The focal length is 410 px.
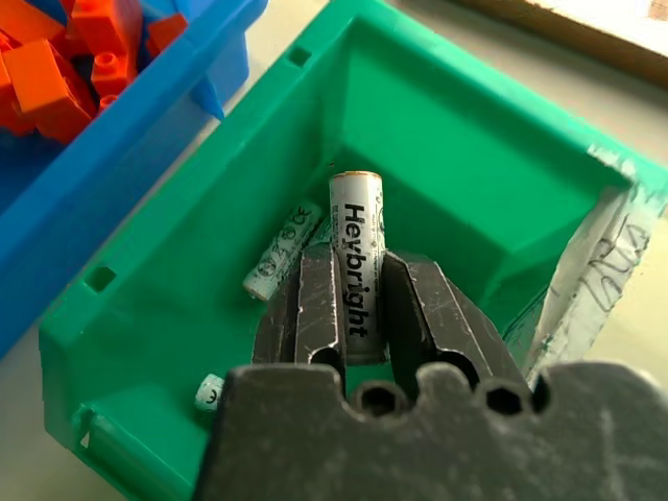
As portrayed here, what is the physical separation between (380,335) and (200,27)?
0.432ft

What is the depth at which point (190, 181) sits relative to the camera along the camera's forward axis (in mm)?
119

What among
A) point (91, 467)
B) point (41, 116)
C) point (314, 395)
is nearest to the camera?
point (314, 395)

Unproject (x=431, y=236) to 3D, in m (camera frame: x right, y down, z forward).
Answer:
(0.050, -0.007, 0.200)

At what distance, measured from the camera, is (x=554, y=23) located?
9.08 inches

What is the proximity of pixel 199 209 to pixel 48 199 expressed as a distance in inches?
2.01

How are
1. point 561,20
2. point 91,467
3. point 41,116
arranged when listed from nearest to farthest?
1. point 91,467
2. point 41,116
3. point 561,20

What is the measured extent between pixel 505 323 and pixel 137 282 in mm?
139

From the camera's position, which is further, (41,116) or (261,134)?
(41,116)

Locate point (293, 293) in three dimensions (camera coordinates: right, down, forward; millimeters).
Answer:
(-7, 8, 79)

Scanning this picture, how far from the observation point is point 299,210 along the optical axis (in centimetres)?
20.2

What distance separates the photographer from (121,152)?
0.140 meters

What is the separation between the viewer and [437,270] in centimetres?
8.7

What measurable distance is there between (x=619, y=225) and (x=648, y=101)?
0.163 m

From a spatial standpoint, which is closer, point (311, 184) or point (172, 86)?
point (172, 86)

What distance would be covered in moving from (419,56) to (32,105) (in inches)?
6.36

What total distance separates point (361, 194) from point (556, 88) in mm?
191

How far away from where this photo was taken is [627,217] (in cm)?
11.8

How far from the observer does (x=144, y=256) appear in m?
0.112

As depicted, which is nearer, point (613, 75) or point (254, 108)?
point (254, 108)

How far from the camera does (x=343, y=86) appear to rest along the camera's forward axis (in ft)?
0.528

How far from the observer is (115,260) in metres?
0.111

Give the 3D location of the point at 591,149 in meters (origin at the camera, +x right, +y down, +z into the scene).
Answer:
(0.080, -0.030, 0.123)
